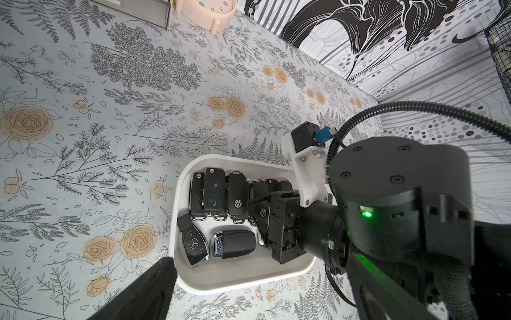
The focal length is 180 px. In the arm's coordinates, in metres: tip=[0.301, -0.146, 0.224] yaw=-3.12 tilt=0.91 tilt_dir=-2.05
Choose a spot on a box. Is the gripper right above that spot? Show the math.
Box: at (243, 279)
Where the gripper would land: (184, 236)
Offset right in the picture ≈ 0.075 m
Offset up in the picture ≈ -0.054 m
Picture right, in the arm's axes = (cos(yaw), sin(yaw)) = (cos(-3.12), sin(-3.12)) = (-1.000, -0.022)
Picture up, in the arm's axes = (-sin(yaw), cos(yaw)) = (0.022, -1.000)
Move = offset right · picture right + offset up · picture up = 0.075 · (-1.000, -0.022) + (-0.054) · (0.022, -1.000) = (-0.076, 0.052) m
Goal = tip + move = (0.301, -0.146) + (-0.076, 0.052) = (0.225, -0.094) m
Distance to move = √((-0.076)² + 0.052²) = 0.092 m
Lined up (within 0.02 m)? 0.092 ≥ 0.02, so no
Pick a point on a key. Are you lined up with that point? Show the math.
Key: at (237, 195)
Where the gripper would land: (184, 236)
Offset right in the picture ≈ 0.072 m
Offset up in the picture ≈ 0.056 m
Picture right, in the arm's axes = (cos(yaw), sin(yaw)) = (cos(-3.12), sin(-3.12)) = (-1.000, -0.022)
Picture up, in the arm's axes = (-sin(yaw), cos(yaw)) = (0.022, -1.000)
Move = offset right · picture right + offset up · picture up = 0.072 · (-1.000, -0.022) + 0.056 · (0.022, -1.000) = (-0.071, -0.058) m
Goal = tip + move = (0.301, -0.146) + (-0.071, -0.058) = (0.230, -0.204) m
Distance to move = √((-0.071)² + (-0.058)²) = 0.092 m
Lined up (within 0.02 m)? 0.092 ≥ 0.02, so no
